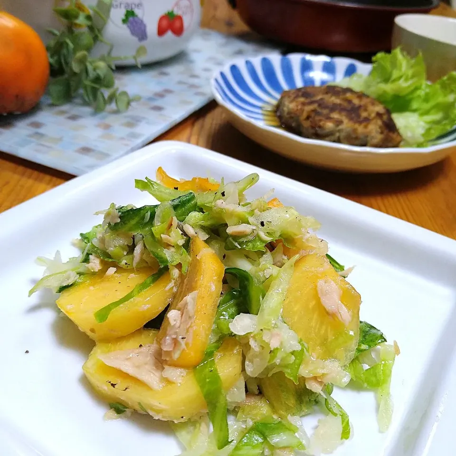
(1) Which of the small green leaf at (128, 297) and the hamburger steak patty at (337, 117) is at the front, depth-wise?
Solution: the small green leaf
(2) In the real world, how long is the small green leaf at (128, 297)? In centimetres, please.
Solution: 3.8 centimetres
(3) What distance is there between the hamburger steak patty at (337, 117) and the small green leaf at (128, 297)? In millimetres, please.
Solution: 222 millimetres
